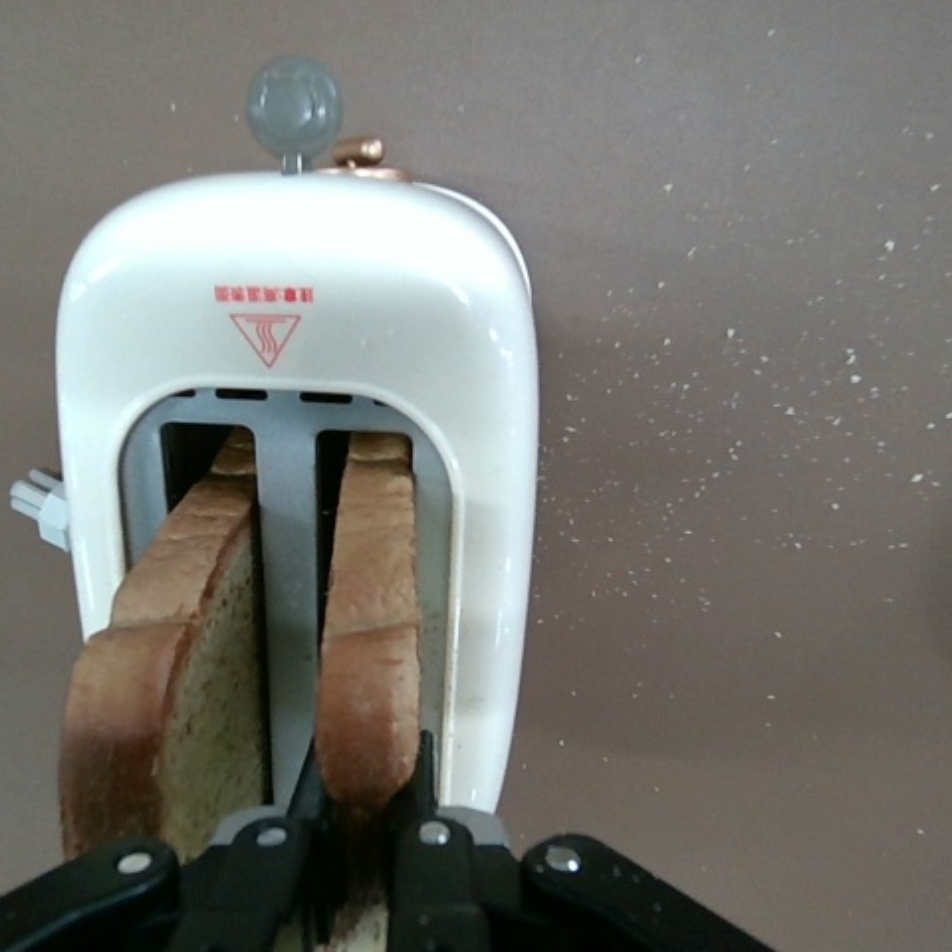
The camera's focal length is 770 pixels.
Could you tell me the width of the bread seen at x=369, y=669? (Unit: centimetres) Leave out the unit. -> 1.8
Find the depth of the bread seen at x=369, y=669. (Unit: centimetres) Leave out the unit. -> 14.1
